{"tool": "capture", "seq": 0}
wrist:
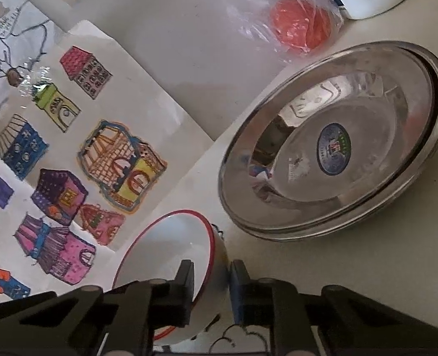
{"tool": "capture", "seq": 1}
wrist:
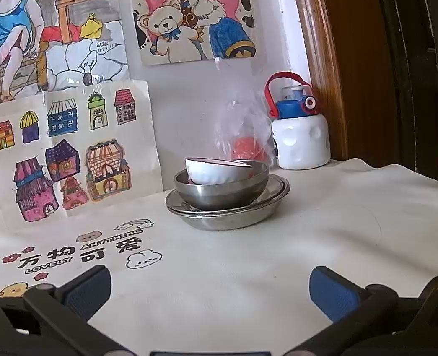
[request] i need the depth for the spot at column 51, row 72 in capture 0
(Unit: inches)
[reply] 11.9 in.
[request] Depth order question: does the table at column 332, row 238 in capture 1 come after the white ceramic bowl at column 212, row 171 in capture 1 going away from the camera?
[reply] No.
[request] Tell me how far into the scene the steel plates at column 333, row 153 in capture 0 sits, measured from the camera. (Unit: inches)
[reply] 7.6 in.
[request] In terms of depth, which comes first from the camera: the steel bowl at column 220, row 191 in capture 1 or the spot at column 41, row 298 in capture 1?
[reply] The spot at column 41, row 298 in capture 1.
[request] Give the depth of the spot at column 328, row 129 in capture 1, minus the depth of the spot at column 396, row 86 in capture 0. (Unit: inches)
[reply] 18.1 in.
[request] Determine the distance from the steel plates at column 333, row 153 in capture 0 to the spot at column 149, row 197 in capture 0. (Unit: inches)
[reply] 9.6 in.
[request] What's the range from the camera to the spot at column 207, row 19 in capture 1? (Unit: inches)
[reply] 22.9 in.
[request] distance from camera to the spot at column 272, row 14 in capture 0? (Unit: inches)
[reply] 12.8 in.
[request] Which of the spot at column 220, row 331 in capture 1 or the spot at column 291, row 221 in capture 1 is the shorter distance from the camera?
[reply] The spot at column 220, row 331 in capture 1.
